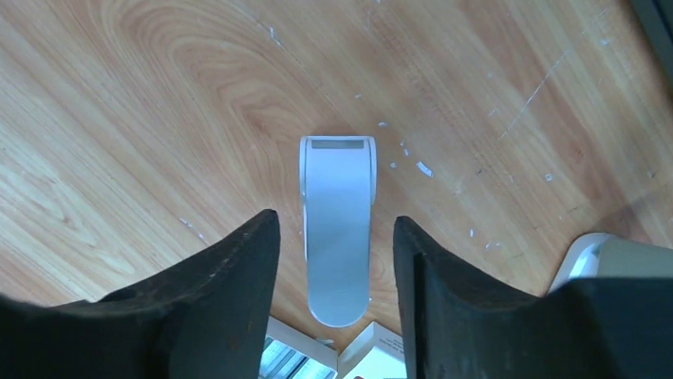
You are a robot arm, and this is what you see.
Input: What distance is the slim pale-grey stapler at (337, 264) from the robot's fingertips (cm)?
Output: 1.6
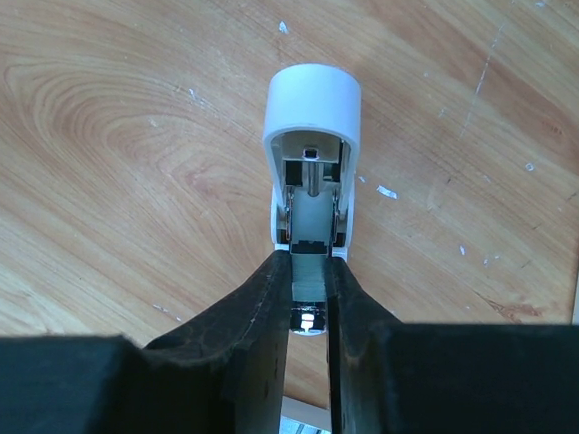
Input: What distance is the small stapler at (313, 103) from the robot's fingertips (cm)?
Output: 7.3
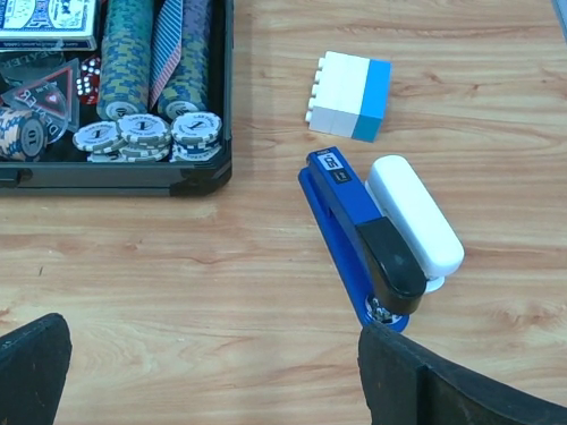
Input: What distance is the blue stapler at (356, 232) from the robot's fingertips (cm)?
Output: 21.4
